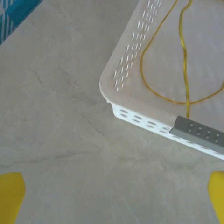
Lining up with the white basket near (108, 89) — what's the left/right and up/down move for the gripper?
left 0.005 metres and up 0.026 metres
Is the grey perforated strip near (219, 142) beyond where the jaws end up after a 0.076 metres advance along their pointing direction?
nope
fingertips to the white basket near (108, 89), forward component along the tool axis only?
about 0.068 metres
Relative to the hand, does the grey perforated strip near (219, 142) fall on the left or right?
right
